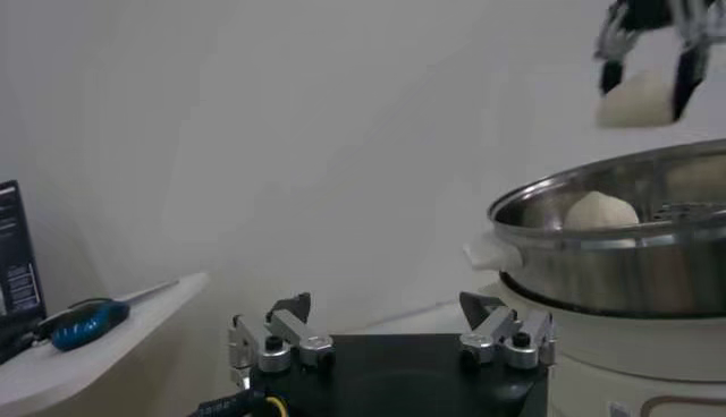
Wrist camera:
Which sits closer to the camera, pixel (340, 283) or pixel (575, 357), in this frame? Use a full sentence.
Pixel (340, 283) and pixel (575, 357) differ in depth, and the closer of them is pixel (575, 357).
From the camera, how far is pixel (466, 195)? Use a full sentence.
Along the camera's viewing axis, pixel (466, 195) is 688 mm out.
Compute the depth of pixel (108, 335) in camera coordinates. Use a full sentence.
From where the picture was taken, pixel (108, 335) is about 423 mm away.
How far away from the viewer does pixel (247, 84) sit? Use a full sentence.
The range from the camera to pixel (247, 84) is 666 mm.
